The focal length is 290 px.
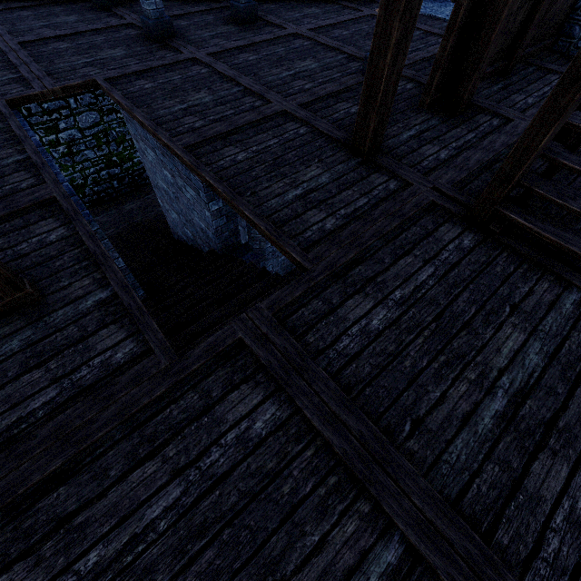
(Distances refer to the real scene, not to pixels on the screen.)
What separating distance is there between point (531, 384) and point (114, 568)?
3267 millimetres

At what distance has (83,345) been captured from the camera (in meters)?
2.52

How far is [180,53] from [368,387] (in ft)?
26.0

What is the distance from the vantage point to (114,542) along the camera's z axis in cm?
180

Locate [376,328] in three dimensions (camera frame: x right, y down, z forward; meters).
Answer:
(0.80, 0.35, 2.70)

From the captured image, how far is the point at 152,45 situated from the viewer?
6.65 m

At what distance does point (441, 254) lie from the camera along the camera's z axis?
10.6ft

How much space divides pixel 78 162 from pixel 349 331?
14757 millimetres

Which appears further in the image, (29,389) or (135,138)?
(135,138)

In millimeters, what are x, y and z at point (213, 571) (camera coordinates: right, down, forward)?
(-459, 1682, 1739)

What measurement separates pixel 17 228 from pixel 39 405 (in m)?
2.24

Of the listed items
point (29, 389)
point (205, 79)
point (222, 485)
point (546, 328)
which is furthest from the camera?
point (205, 79)

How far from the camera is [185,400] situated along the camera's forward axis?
2.29 metres

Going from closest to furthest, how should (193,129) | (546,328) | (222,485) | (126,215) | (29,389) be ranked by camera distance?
(222,485)
(29,389)
(546,328)
(193,129)
(126,215)

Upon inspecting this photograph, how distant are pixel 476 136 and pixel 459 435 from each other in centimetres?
473

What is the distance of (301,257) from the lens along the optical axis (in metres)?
3.12

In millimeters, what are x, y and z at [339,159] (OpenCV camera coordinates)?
(711, -1919, 4250)

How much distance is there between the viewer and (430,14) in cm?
865

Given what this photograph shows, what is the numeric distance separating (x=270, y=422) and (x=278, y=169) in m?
3.28

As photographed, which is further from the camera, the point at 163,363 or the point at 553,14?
the point at 553,14

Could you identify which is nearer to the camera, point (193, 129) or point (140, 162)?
point (193, 129)

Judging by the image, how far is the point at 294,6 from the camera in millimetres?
8844

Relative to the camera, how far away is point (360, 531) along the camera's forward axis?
186 cm
